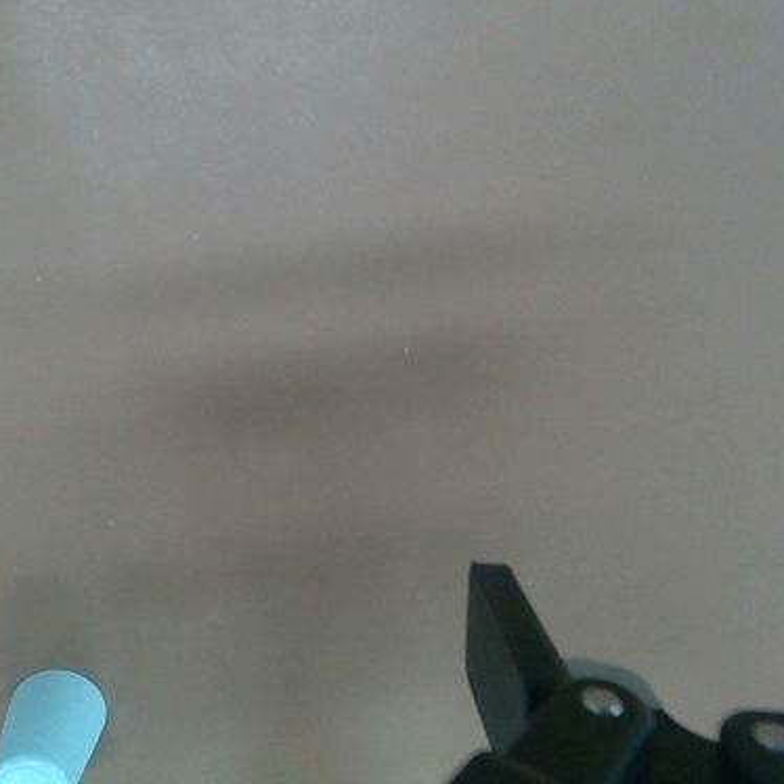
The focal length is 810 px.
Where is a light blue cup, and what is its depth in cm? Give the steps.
Position in the image: (59, 711)
Endpoints: (4, 720), (95, 745)
Size in the image = √((95 − 4)² + (745 − 720)²) = 94 px
Physical size ≈ 7.0 cm
Distance = focal length × physical size ÷ size in the image = 810 × 7.0 ÷ 94 = 60.3 cm
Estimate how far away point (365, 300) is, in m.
0.581
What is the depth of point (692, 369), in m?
0.596
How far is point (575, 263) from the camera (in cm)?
58.0
